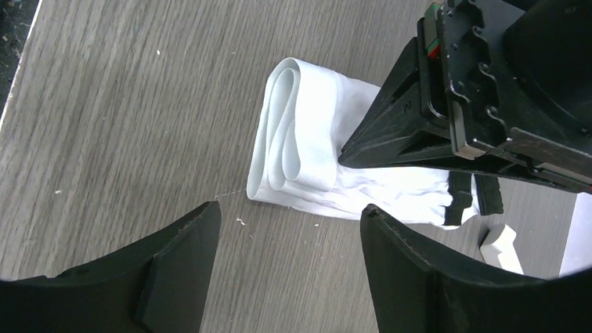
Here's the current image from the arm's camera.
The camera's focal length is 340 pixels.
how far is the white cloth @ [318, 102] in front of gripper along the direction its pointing roughly 66mm
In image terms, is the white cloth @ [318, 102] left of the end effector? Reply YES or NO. NO
